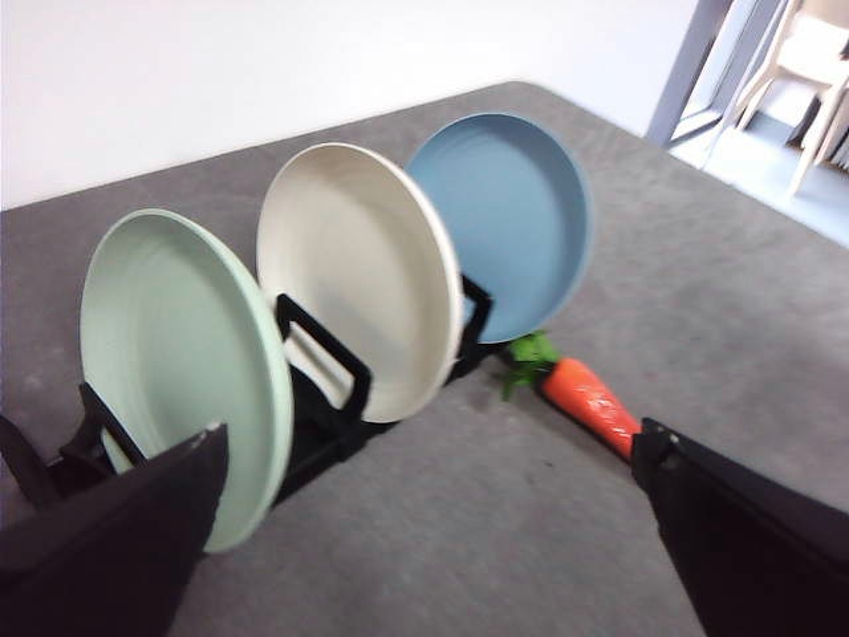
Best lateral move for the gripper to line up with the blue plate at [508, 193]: right.
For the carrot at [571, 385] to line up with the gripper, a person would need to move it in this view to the left.
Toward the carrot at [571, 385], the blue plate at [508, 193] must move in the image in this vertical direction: down.
